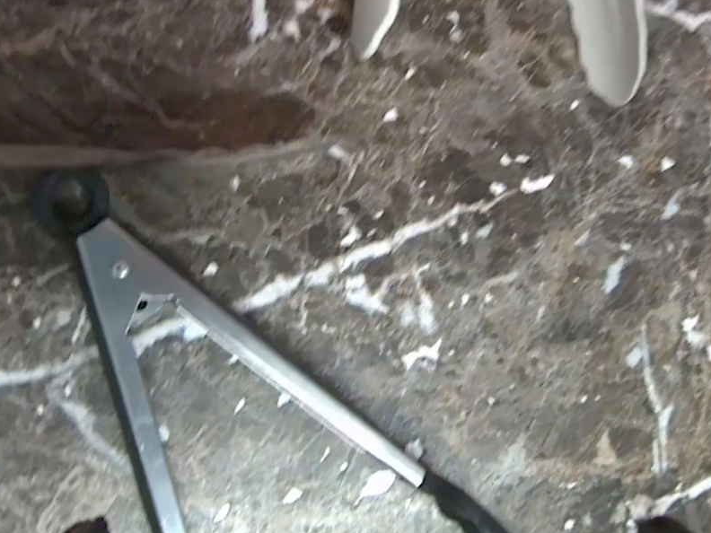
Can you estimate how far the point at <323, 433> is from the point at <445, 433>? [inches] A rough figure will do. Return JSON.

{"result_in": 2}

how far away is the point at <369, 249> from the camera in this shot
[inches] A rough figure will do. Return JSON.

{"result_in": 10}

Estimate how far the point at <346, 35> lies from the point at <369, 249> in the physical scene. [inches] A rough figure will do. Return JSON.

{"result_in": 3}

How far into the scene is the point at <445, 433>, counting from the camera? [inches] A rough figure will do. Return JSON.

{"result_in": 10}

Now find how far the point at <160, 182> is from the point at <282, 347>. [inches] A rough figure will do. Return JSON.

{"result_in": 3}

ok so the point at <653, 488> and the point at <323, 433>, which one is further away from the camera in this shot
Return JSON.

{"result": "point at <653, 488>"}

